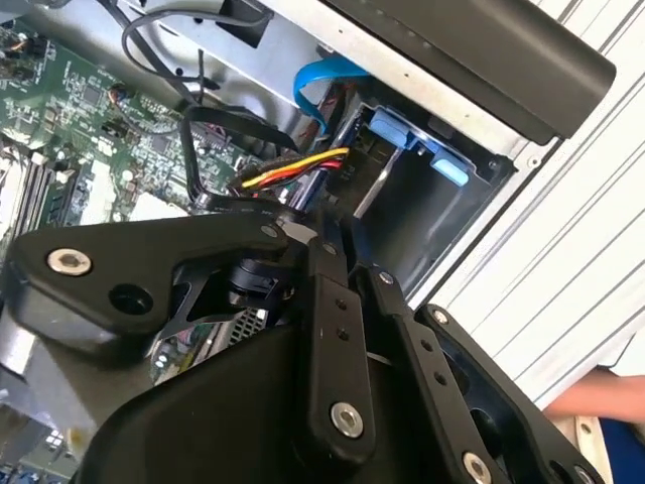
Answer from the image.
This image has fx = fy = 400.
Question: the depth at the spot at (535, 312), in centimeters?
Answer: 38.6 centimeters

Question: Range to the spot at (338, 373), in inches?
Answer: 2.8 inches

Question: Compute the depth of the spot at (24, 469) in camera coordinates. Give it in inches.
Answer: 12.9 inches

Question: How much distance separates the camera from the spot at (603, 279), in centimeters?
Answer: 36.8 centimeters

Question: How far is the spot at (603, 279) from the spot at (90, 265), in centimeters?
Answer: 42.7 centimeters

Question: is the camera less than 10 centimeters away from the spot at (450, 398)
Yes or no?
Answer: yes

